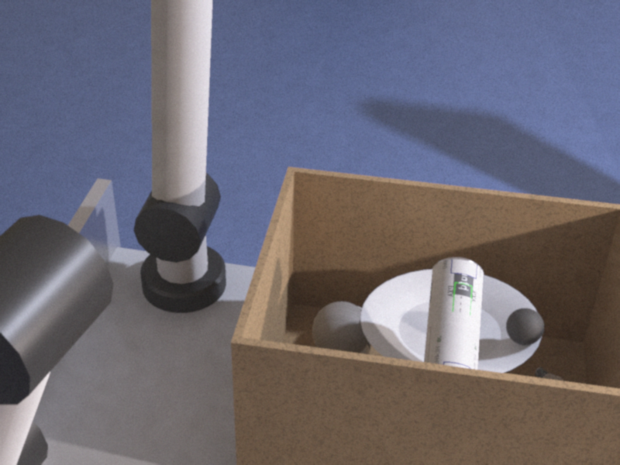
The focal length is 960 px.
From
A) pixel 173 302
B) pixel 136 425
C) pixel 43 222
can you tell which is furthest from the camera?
pixel 173 302

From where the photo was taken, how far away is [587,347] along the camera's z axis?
121.2cm

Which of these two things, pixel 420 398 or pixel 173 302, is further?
pixel 173 302

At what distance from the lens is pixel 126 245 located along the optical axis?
96.55 inches

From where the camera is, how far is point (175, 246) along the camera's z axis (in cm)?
120.6

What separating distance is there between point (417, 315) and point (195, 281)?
326 millimetres

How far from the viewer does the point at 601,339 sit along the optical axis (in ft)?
3.691

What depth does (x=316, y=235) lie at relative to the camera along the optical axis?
1204 millimetres

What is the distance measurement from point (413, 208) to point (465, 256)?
0.096m

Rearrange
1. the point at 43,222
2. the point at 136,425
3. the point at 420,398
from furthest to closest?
the point at 136,425
the point at 420,398
the point at 43,222

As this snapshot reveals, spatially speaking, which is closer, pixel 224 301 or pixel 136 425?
pixel 136 425

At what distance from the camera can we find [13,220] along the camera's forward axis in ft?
8.274

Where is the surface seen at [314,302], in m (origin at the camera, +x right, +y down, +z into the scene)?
(0.006, 0.093, 1.277)

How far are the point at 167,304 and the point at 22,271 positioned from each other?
24.09 inches

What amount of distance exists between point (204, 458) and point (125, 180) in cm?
167.6

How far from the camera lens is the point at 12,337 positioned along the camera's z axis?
0.625 metres

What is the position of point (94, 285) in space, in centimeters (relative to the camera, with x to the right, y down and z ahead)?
(-15.4, 3.8, 68.9)

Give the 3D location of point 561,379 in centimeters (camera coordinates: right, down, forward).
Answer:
(30.4, 17.7, 115.9)

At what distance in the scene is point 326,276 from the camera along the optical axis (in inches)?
48.97

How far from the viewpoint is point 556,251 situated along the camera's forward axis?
115.7 cm

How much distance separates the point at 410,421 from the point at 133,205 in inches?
68.73

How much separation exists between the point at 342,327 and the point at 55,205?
1.691 m
